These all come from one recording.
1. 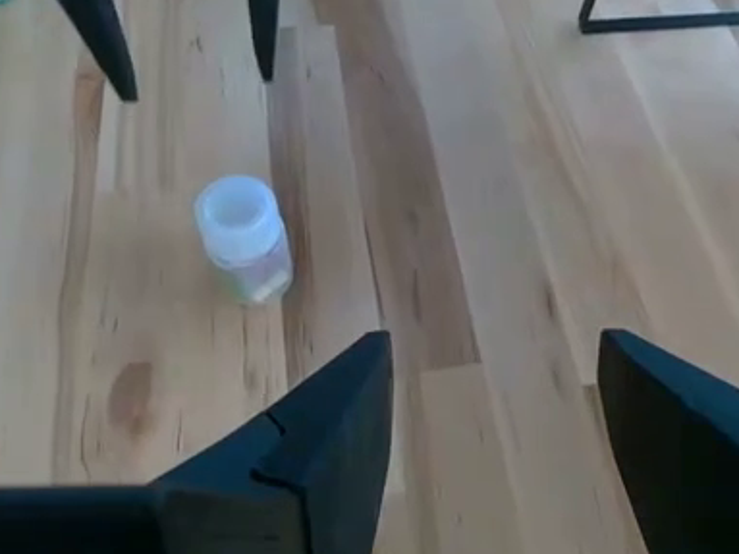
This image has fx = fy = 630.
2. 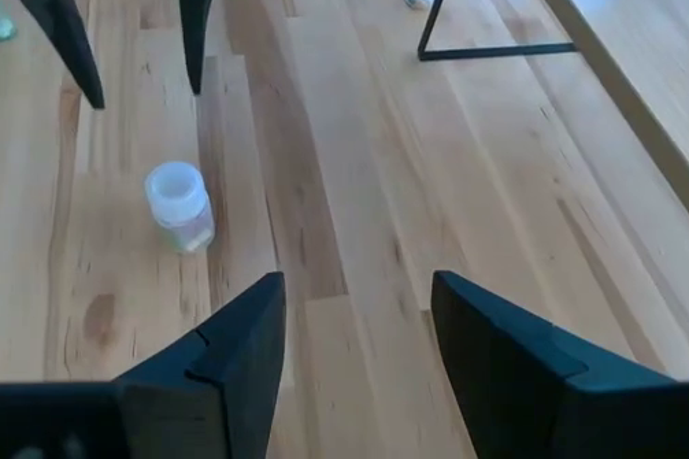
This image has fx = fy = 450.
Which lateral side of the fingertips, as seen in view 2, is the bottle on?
Left.
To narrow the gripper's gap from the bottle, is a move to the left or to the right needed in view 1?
Left.
